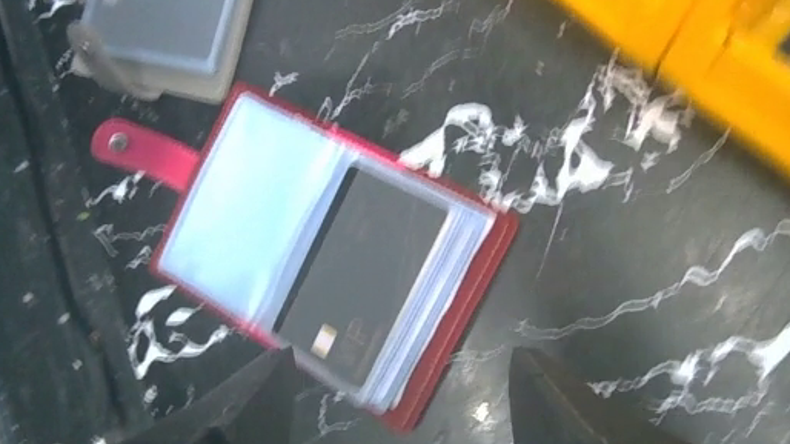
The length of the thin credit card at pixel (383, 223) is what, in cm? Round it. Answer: 8 cm.
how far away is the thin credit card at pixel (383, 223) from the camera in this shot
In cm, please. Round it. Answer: 28 cm.
